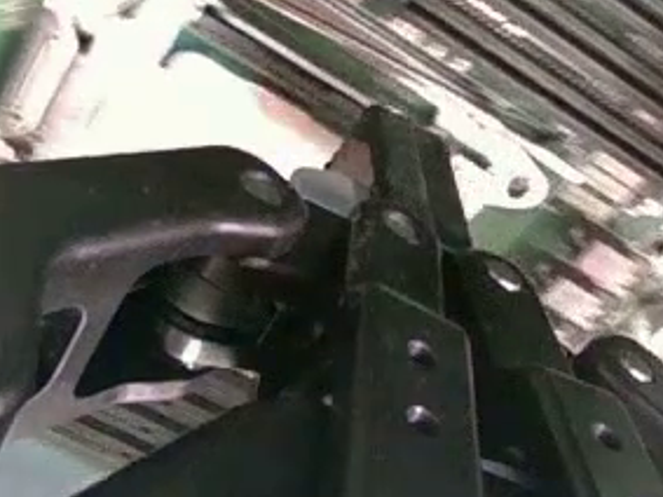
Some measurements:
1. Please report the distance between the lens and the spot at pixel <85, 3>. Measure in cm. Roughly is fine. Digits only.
16
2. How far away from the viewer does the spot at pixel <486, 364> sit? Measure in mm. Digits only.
106
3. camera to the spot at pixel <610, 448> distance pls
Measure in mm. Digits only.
90
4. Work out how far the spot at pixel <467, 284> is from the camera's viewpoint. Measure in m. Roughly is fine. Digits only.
0.12
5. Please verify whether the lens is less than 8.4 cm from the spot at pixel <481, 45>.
No.
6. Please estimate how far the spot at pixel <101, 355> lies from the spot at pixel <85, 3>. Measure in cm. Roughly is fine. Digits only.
8
